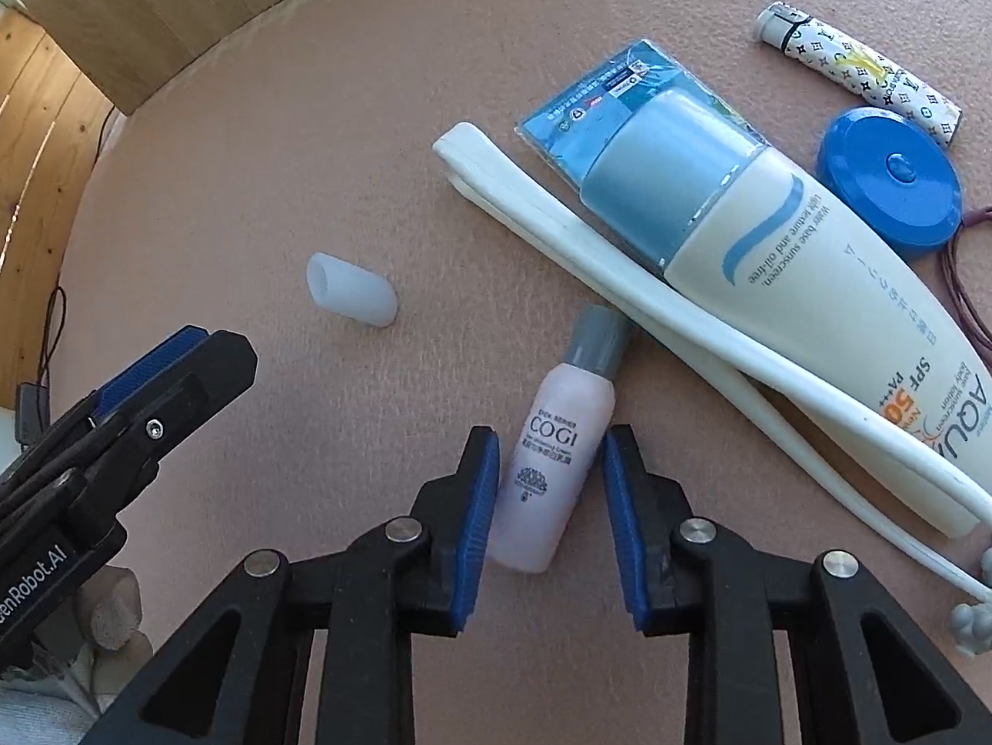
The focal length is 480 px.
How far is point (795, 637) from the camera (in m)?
0.062
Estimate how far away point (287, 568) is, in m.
0.065
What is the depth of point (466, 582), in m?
0.072
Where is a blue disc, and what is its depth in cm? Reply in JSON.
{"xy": [882, 164], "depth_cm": 10.6}
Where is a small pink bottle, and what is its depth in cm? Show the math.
Location: (574, 403)
Edges: (525, 423), (596, 453)
Apparent size = √((596 - 525)² + (453 - 423)²) = 77 px
Actual size ≈ 1.9 cm
Depth = focal length · actual size / apparent size = 480 · 1.9 / 77 = 11.8 cm
